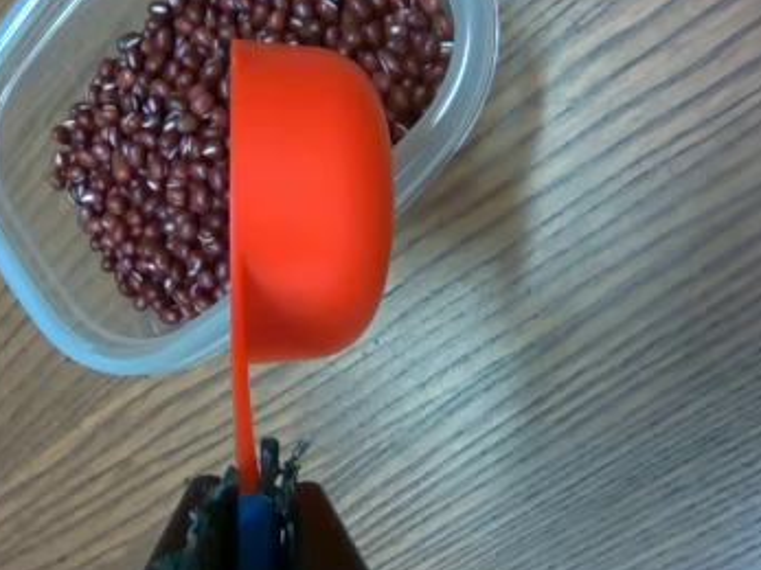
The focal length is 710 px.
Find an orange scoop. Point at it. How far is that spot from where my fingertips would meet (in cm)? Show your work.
Where the fingertips would meet: pixel (277, 517), depth ≈ 9.5 cm
Orange scoop: pixel (312, 150), depth ≈ 11.5 cm
Forward = object depth − fingertip depth = 11.5 − 9.5 = 2.0 cm
Right of the fingertips ≈ 0.6 cm
Down from the fingertips ≈ -5.2 cm
Distance = √(forward² + right² + down²) = √(2.0² + 0.6² + (-5.2)²) = 5.6 cm
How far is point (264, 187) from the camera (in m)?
0.113
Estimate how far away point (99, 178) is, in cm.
23.9
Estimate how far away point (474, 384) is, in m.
0.237
